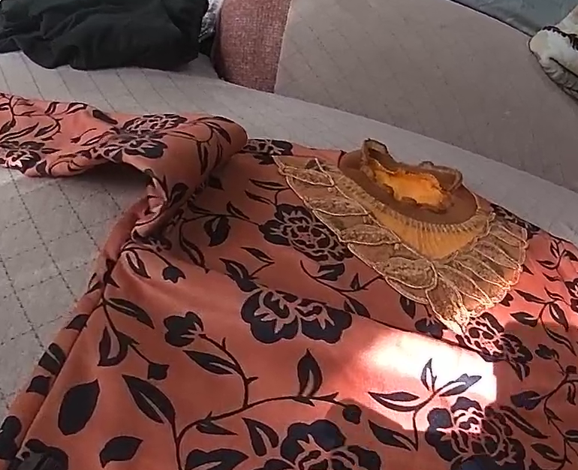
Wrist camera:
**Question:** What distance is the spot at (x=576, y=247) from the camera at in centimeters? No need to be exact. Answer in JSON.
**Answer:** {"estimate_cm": 48}

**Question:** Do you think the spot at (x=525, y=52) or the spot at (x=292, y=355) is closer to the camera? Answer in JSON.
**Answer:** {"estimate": "spot at (x=292, y=355)"}

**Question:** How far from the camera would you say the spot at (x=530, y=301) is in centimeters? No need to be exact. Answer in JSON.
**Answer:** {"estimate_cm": 38}

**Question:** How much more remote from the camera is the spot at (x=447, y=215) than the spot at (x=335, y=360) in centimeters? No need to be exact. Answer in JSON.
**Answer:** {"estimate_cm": 20}

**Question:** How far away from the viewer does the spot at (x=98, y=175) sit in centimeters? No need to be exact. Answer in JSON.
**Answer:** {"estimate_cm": 38}

